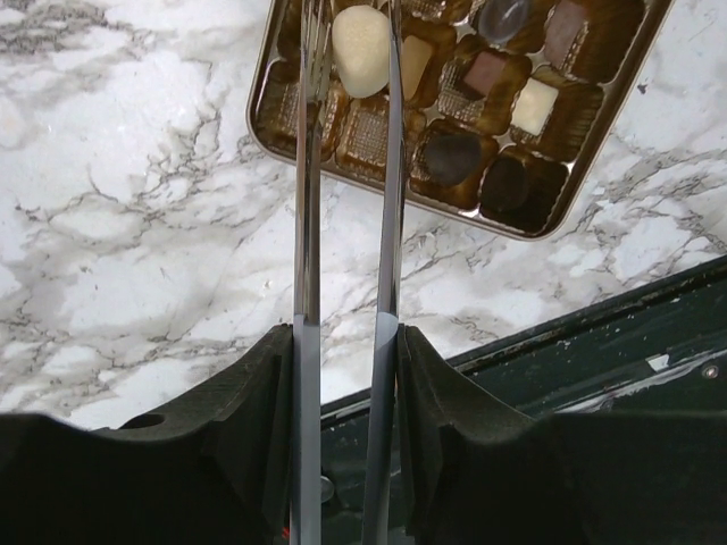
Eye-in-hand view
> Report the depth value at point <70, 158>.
about 11.0 inches
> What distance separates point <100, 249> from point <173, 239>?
about 2.0 inches
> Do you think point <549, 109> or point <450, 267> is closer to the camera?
point <549, 109>
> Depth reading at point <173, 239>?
about 11.9 inches
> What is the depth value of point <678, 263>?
about 12.9 inches
